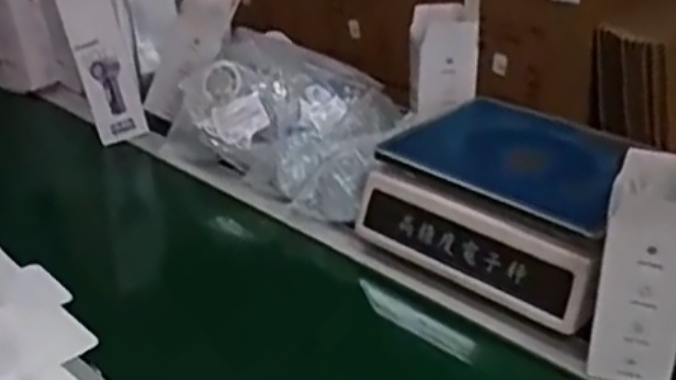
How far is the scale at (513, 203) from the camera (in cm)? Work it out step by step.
Opposite edges: (366, 177), (602, 251)
True size ≈ 25.9 cm
Size in pixels = √((602 − 366)² + (251 − 177)²) = 247 px
Focal length ≈ 900 px
Distance = focal length × true size / size in pixels = 900 × 25.9 / 247 = 94.4 cm
